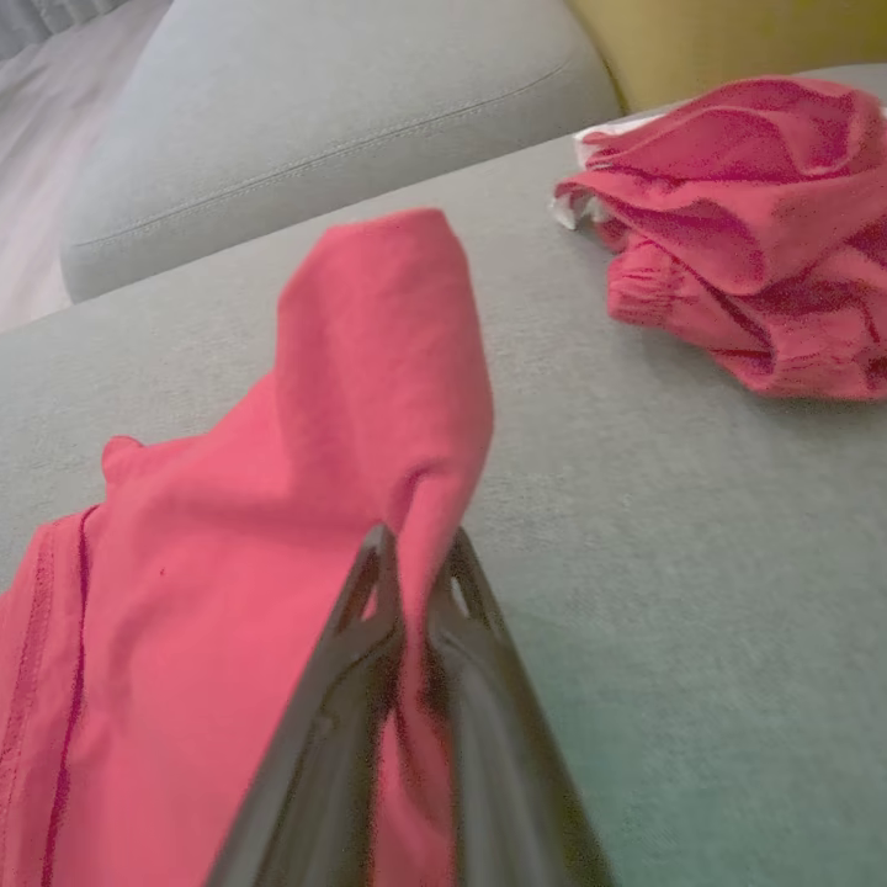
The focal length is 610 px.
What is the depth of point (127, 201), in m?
0.572
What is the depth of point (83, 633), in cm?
17.6
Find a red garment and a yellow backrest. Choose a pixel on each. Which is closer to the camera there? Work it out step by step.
Red garment: pixel (862, 250), depth ≈ 19.3 cm
Yellow backrest: pixel (681, 44), depth ≈ 43.7 cm
Depths: 19.3 < 43.7
Answer: red garment
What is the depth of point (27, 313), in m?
1.278
